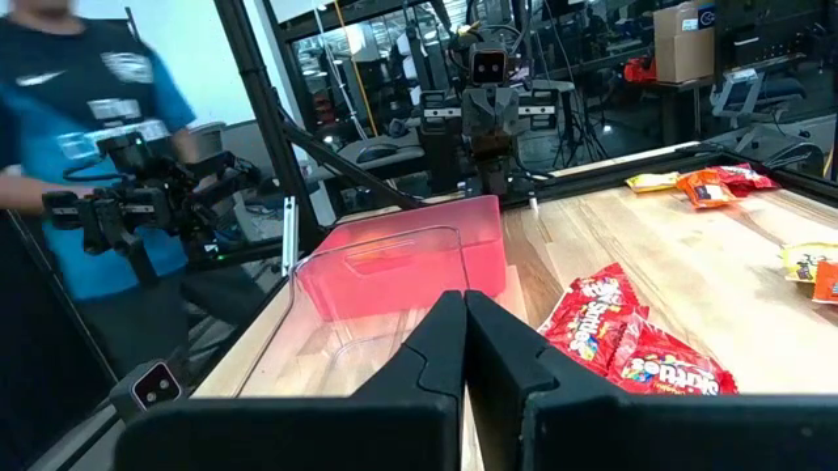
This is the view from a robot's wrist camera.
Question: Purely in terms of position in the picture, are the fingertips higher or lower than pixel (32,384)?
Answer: In the picture, the fingertips appear higher than pixel (32,384).

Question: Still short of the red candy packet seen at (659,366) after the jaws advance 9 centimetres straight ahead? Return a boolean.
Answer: True

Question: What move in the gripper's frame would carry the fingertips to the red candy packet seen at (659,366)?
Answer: In the end effector's frame, the offset from the fingertips to the red candy packet seen at (659,366) is 14.8 centimetres right, 13.1 centimetres down and 14.5 centimetres forward.

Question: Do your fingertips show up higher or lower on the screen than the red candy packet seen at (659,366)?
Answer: The fingertips are higher in the photo.

